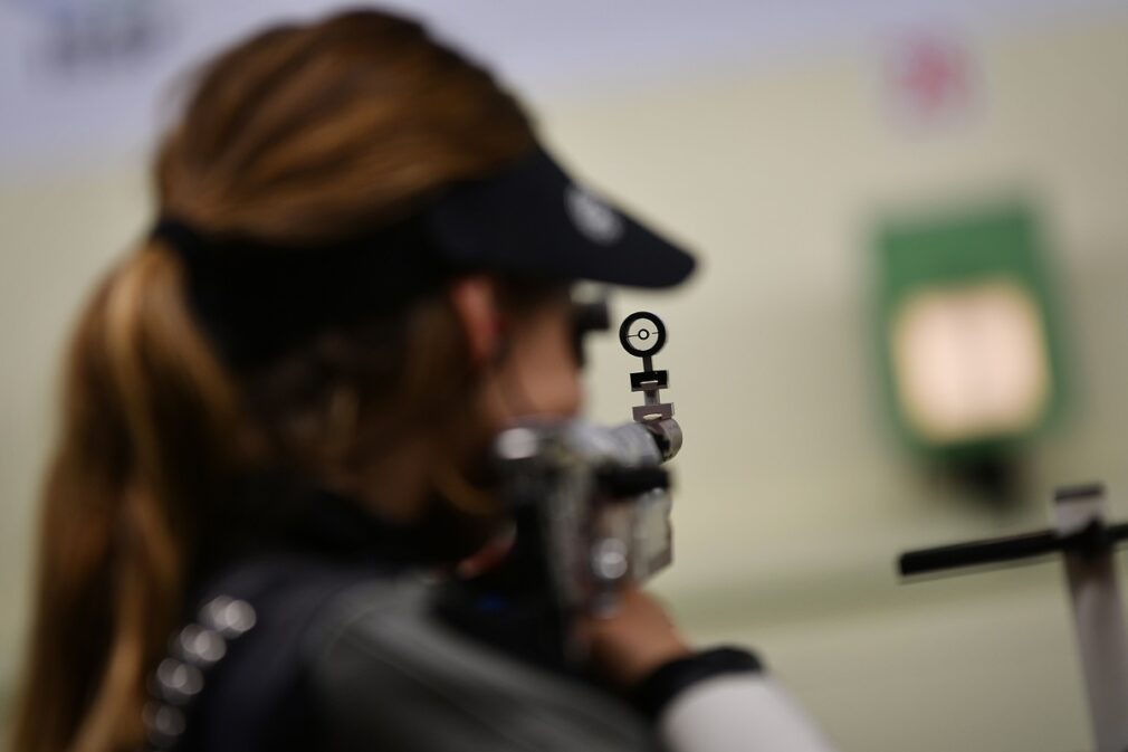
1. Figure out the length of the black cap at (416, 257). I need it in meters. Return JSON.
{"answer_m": 0.257}
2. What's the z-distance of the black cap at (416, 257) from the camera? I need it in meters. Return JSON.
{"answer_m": 0.953}
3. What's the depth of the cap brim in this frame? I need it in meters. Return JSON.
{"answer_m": 0.876}
